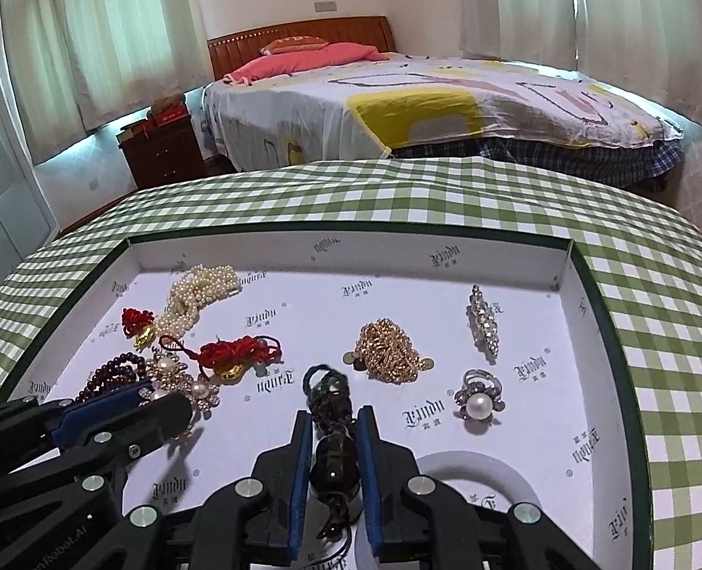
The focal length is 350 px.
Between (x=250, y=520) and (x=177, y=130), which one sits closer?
(x=250, y=520)

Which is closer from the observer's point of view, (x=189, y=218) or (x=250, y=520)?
(x=250, y=520)

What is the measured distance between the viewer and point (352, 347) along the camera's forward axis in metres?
0.172

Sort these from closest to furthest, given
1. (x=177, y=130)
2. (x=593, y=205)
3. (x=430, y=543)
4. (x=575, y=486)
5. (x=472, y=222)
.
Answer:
1. (x=430, y=543)
2. (x=575, y=486)
3. (x=472, y=222)
4. (x=593, y=205)
5. (x=177, y=130)

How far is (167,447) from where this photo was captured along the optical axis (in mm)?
134

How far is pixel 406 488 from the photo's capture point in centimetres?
7.1

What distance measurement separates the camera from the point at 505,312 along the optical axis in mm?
178

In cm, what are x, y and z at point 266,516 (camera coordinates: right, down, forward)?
(-1.9, 5.2, 6.4)

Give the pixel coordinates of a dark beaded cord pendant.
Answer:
(334, 457)

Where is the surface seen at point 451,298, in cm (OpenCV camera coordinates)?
(5.7, 0.7, 19.1)

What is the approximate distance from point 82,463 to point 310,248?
0.574 ft

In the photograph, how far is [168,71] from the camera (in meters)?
1.695

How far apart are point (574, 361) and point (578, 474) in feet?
0.200

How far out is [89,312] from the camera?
0.210 metres

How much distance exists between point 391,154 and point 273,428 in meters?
0.400

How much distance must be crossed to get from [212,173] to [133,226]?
189.4 cm

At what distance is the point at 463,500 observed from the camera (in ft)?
0.217

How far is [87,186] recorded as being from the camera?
1.854 meters
